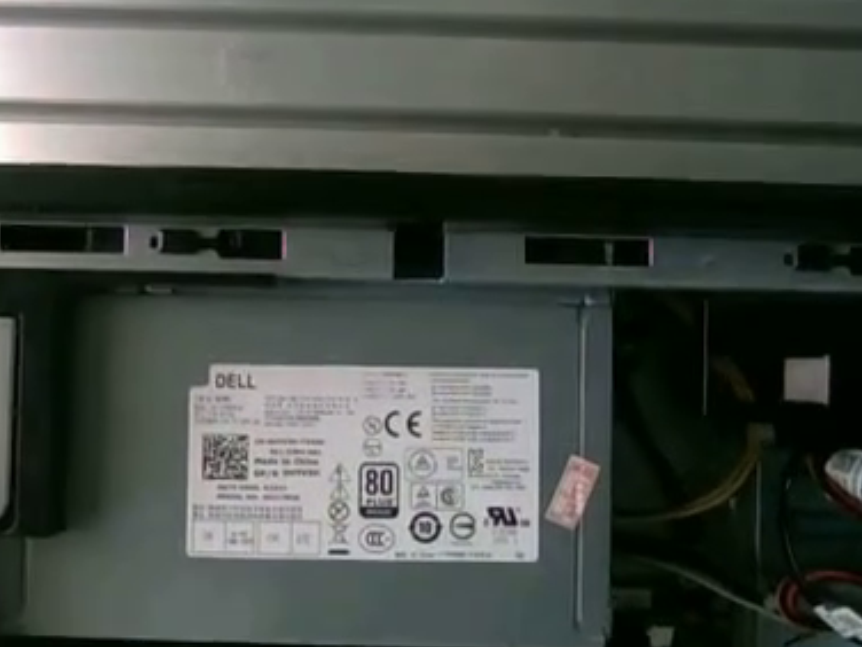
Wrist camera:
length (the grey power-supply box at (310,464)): 11.9cm
